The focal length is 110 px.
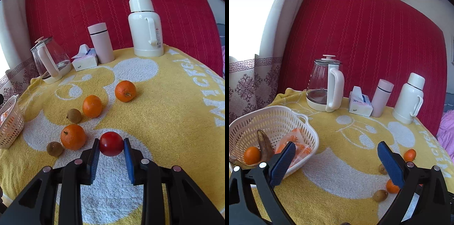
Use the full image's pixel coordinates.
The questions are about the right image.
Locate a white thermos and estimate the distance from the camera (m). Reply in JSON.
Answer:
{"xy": [409, 98], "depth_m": 0.421}

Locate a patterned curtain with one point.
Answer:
(233, 97)

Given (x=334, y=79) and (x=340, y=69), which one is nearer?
(x=334, y=79)

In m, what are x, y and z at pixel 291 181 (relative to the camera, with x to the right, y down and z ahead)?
(-0.093, 0.129, 0.152)

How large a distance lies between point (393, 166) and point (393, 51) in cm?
95.4

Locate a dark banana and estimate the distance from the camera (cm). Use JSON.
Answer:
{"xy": [265, 147], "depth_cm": 16.1}

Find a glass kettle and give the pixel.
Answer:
(325, 90)

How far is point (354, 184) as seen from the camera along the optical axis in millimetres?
178

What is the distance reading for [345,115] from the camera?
1.348ft

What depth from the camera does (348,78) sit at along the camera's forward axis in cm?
78.0

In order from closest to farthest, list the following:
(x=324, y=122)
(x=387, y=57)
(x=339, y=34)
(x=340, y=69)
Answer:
(x=324, y=122) → (x=340, y=69) → (x=339, y=34) → (x=387, y=57)

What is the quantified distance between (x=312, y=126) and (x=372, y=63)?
2.327 ft

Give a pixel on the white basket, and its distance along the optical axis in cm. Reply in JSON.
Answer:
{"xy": [271, 114], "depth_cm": 21.8}

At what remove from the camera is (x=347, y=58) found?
2.430 feet

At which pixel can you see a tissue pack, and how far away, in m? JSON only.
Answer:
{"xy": [359, 104], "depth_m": 0.421}

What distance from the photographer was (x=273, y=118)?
0.224 metres

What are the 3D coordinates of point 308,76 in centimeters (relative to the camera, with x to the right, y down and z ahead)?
(-26.1, -28.7, 77.7)

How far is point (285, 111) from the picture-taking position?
0.744ft

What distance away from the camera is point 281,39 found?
59.0 cm

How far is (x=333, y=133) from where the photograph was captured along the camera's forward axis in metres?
0.297

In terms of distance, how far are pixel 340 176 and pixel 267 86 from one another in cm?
70.6

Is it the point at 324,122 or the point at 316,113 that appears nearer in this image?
the point at 324,122

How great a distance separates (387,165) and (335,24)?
3.191ft
